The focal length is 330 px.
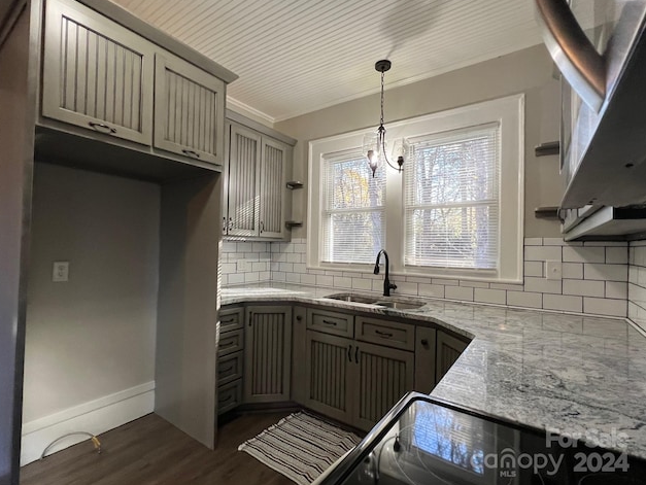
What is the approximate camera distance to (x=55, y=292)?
2013 millimetres

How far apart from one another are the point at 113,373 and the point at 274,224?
5.65 feet

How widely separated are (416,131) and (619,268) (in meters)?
1.63

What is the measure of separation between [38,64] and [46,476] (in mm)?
2067

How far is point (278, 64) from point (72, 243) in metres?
1.95

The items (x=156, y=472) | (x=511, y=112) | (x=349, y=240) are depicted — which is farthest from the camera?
(x=349, y=240)

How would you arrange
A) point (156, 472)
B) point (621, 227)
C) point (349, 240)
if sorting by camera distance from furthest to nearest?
point (349, 240), point (156, 472), point (621, 227)

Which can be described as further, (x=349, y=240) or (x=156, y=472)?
(x=349, y=240)

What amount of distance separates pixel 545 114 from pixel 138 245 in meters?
2.98

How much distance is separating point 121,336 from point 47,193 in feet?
3.47

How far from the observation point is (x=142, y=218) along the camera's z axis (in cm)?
242

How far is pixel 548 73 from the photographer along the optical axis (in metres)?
2.17

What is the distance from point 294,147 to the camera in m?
3.39

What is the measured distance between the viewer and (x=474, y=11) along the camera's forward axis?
1.95 metres

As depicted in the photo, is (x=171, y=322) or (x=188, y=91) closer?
(x=188, y=91)

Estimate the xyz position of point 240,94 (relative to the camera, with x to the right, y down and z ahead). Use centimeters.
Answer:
(-78, -140, 307)

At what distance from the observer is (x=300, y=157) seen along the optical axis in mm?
3348

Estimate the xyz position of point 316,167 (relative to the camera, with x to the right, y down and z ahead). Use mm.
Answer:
(-63, -749, 3239)

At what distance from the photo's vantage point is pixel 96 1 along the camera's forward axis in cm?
146

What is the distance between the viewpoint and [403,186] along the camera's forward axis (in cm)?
273

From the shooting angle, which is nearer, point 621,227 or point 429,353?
point 621,227

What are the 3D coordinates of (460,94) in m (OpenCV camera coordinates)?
(1.05, -1.14, 2.50)

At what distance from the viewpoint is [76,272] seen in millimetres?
2108
